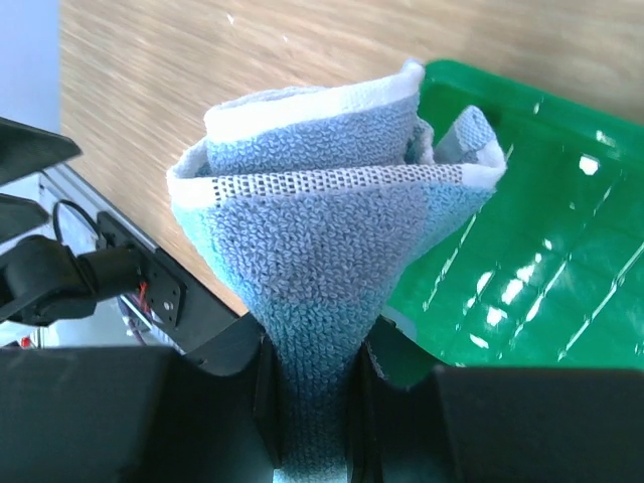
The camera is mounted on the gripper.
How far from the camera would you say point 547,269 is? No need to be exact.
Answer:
approx. 228 millimeters
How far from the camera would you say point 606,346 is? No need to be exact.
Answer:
approx. 217 millimeters
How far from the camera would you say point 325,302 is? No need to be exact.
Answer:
approx. 80 millimeters
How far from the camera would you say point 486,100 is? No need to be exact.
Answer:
approx. 224 millimeters
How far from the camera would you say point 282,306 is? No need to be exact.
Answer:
approx. 80 millimeters
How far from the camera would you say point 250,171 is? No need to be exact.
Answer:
approx. 84 millimeters
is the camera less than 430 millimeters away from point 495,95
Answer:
yes
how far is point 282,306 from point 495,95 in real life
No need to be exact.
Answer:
approx. 196 millimeters
